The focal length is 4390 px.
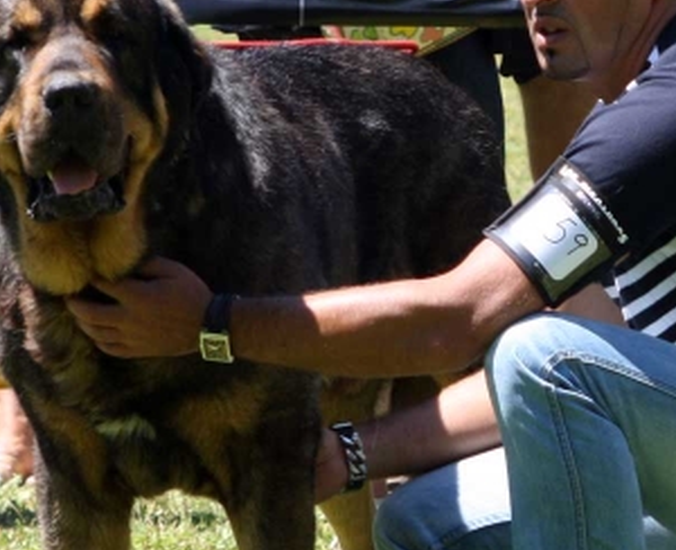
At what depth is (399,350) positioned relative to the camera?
747 centimetres

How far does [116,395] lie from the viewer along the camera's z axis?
7972mm

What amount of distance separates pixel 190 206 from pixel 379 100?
2.08 meters

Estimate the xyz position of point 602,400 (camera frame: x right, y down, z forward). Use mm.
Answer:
(443, 209, 7331)

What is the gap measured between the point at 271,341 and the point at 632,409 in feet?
2.08

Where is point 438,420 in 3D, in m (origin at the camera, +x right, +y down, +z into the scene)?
(0.19, 0.28, 8.53)

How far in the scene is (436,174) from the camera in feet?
33.7

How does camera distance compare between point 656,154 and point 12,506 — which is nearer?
point 656,154

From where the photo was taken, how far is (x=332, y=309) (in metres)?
7.48

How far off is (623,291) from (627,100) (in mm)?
661

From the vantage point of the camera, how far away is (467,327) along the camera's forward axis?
7427 mm

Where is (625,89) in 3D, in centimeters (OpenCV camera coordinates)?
(53, -34, 807)

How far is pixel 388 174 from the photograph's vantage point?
10.1 m

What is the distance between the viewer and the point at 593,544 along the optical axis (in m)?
7.34

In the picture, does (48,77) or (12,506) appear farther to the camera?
(12,506)

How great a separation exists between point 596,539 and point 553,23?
3.69 feet

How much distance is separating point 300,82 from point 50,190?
2.23 meters

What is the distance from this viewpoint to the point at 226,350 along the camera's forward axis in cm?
759

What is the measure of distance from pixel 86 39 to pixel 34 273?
0.51m

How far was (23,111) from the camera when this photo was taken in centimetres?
769

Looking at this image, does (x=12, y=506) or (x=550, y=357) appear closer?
(x=550, y=357)
